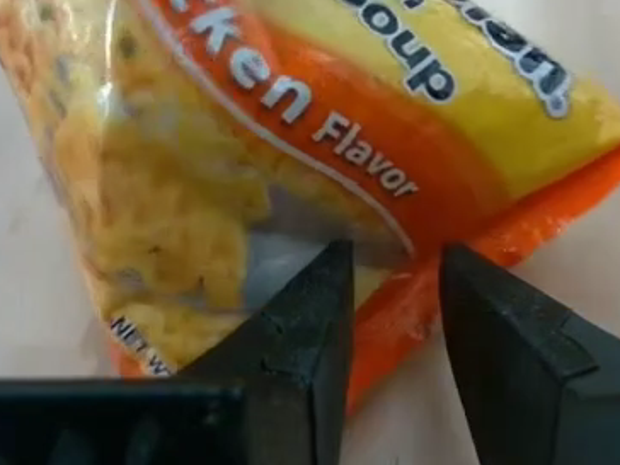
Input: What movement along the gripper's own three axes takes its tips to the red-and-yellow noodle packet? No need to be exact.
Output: Left: 20 mm, then up: 35 mm, then back: 12 mm
